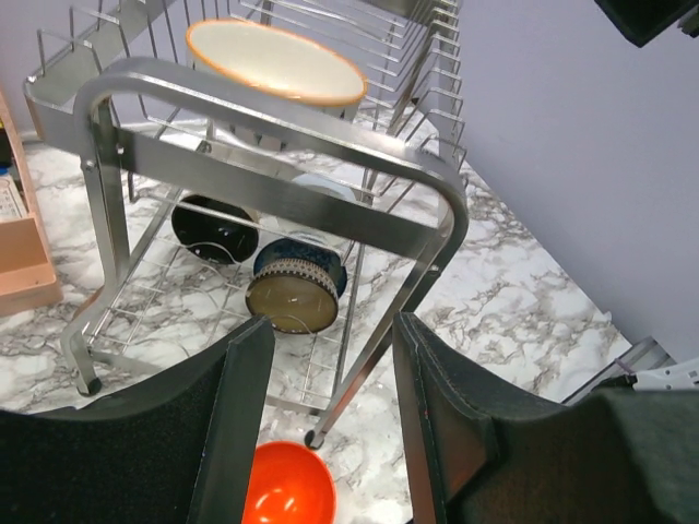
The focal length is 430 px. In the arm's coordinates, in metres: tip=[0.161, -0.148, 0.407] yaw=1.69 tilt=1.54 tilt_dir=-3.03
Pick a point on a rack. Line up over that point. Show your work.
Rack: pixel (394, 158)
Spot straight below the gripper: (242, 508)
Gap right in the image ≈ 0.024 m
Gap up in the image ≈ 0.081 m
Image right, in the arm's axes = (cos(yaw), sin(yaw)) = (cos(1.69), sin(1.69)) = (-0.119, 0.993)
Image up, in the arm's axes = (-sin(yaw), cos(yaw)) = (-0.993, -0.119)
Move = gap right · image right + gap up · image up = 0.024 · (-0.119, 0.993) + 0.081 · (-0.993, -0.119) = (-0.083, 0.014) m
Target = tip + move = (0.161, -0.148) + (-0.083, 0.014) = (0.078, -0.134) m
Length of the move = √((-0.083)² + 0.014²) = 0.084 m
Lined up before the move (within 0.02 m)? 0.084 ≥ 0.02, so no
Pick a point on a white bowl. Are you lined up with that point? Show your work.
White bowl: pixel (280, 62)
Spot straight below the gripper: (242, 508)
Gap right in the image ≈ -0.034 m (measured in the arm's xy plane; from this camera angle, the point appears right of the landing spot)
Gap up in the image ≈ 0.178 m
Image right, in the arm's axes = (cos(yaw), sin(yaw)) = (cos(1.69), sin(1.69)) = (-0.119, 0.993)
Image up, in the arm's axes = (-sin(yaw), cos(yaw)) = (-0.993, -0.119)
Move = gap right · image right + gap up · image up = -0.034 · (-0.119, 0.993) + 0.178 · (-0.993, -0.119) = (-0.173, -0.055) m
Target = tip + move = (0.161, -0.148) + (-0.173, -0.055) = (-0.012, -0.203) m
Length of the move = √((-0.173)² + (-0.055)²) = 0.182 m
Lined up (within 0.02 m)? 0.182 ≥ 0.02, so no
